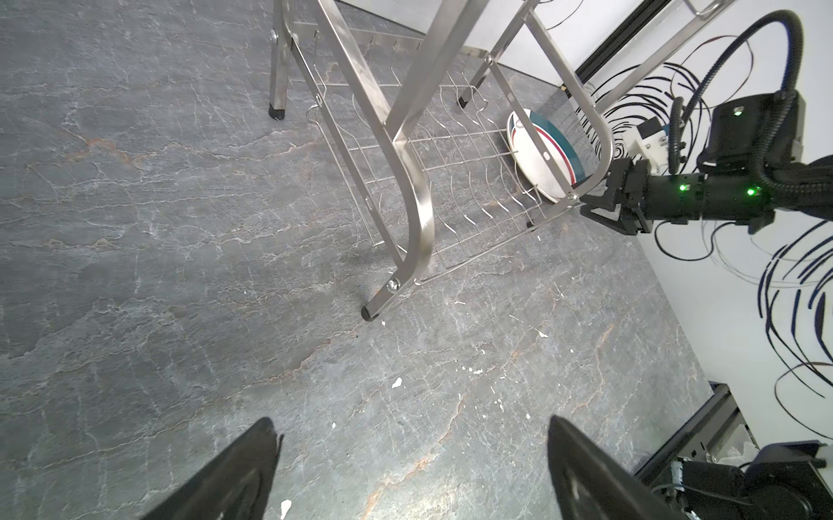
Q: How far left or right, up or down, and forward or back must the fingertips move to reach the rack leg near column 279, row 76?
A: The rack leg near column 279, row 76 is 0.127 m to the left, 0.113 m up and 0.270 m forward.
Q: what correction lines the end effector up with the dish rack near column 412, row 111? horizontal and vertical
A: Correction is 0.001 m to the right and 0.086 m up.
Q: If the end effector travels 0.07 m straight along where it's pointed, does it stop short of the dish rack near column 412, row 111?
A: yes
